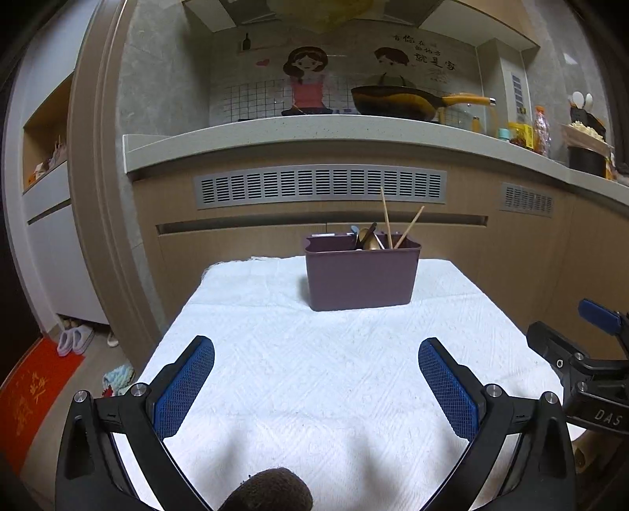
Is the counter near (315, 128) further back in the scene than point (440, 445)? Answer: Yes.
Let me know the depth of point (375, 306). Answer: 0.39 m.
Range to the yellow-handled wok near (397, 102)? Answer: 0.57 m.
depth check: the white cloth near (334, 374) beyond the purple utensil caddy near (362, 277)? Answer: No.
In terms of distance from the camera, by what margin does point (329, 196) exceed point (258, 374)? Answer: 0.24 m.
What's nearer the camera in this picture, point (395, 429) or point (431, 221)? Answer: Point (395, 429).
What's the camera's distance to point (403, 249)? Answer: 0.36 m.
